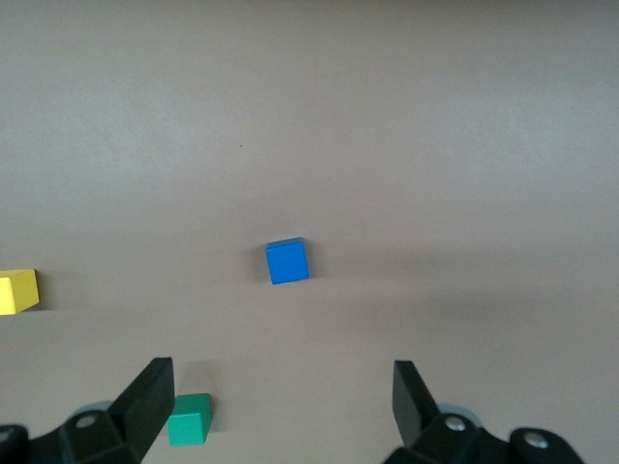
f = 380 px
[request] Would you say the cube at [190, 420] is less than 74 centimetres from the gripper's fingertips?
a: No
b: Yes
[reply] b: Yes
[request] How far do the fingertips need to slide left or right to match up with the blue block at [286, 260] (cm)?
[reply] Left 1.9 centimetres.
[request] Along the gripper's pointing direction, how far is the fingertip plane from the blue block at [286, 260]?
a: 32.8 centimetres
b: 174.7 centimetres
c: 100.1 centimetres
d: 57.3 centimetres
[reply] a: 32.8 centimetres
